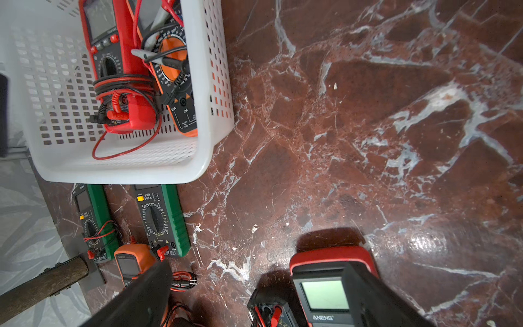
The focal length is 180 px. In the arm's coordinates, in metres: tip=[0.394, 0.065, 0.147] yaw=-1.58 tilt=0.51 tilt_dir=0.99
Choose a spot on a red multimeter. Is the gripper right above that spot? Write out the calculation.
Red multimeter: pixel (316, 266)
Spot straight below the gripper: (306, 188)
Gap right in the image: about 0.020 m
Gap up in the image: about -0.072 m
Image right, in the arm's axes = (cos(yaw), sin(yaw)) = (cos(-1.58), sin(-1.58)) = (-0.009, -1.000)
Image up, in the arm's axes = (-sin(yaw), cos(yaw)) = (1.000, -0.009)
Move = gap right * image right + gap up * image up = 0.020 * (-0.009, -1.000) + (-0.072) * (1.000, -0.009) = (-0.072, -0.019) m
Target = tip + move = (0.394, 0.065) + (-0.072, -0.019) = (0.322, 0.046) m
Distance to move = sqrt((-0.072)^2 + (-0.019)^2) = 0.074 m
Lined up (within 0.02 m)? 0.074 >= 0.02, so no
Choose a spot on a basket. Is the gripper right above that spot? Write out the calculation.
Basket: pixel (44, 58)
Spot straight below the gripper: (306, 188)
Gap right in the image: about -0.399 m
Gap up in the image: about 0.164 m
Image right, in the arm's axes = (cos(yaw), sin(yaw)) = (cos(-1.58), sin(-1.58)) = (-0.009, -1.000)
Image up, in the arm's axes = (-sin(yaw), cos(yaw)) = (1.000, -0.009)
Move = gap right * image right + gap up * image up = -0.399 * (-0.009, -1.000) + 0.164 * (1.000, -0.009) = (0.168, 0.398) m
Target = tip + move = (0.394, 0.065) + (0.168, 0.398) = (0.562, 0.463) m
Distance to move = sqrt(0.168^2 + 0.398^2) = 0.432 m
Lined up (within 0.02 m)? 0.432 >= 0.02, so no
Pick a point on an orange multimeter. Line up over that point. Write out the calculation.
Orange multimeter: pixel (135, 259)
Spot straight below the gripper: (306, 188)
Gap right in the image: about -0.289 m
Gap up in the image: about -0.154 m
Image right, in the arm's axes = (cos(yaw), sin(yaw)) = (cos(-1.58), sin(-1.58)) = (-0.009, -1.000)
Image up, in the arm's axes = (-sin(yaw), cos(yaw)) = (1.000, -0.009)
Move = gap right * image right + gap up * image up = -0.289 * (-0.009, -1.000) + (-0.154) * (1.000, -0.009) = (-0.151, 0.290) m
Target = tip + move = (0.394, 0.065) + (-0.151, 0.290) = (0.243, 0.355) m
Distance to move = sqrt((-0.151)^2 + 0.290^2) = 0.327 m
Already lined up (within 0.02 m)? 0.327 >= 0.02, so no
